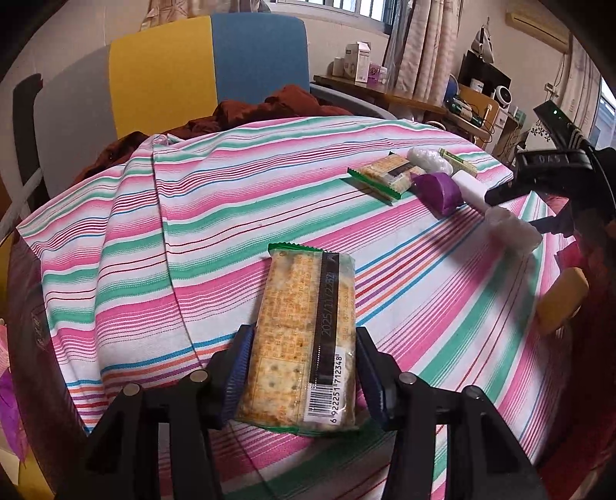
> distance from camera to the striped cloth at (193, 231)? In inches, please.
It's 6.5 inches away.
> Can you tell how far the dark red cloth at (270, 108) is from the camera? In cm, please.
38.4 centimeters.
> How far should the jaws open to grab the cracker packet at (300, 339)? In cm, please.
4.7 centimeters, roughly.
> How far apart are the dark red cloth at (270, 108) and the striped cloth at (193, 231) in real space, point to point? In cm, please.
That's roughly 36.1 centimeters.
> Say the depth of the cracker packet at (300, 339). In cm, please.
It's 10.4 centimeters away.
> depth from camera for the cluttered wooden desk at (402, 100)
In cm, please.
It's about 70.4 centimeters away.
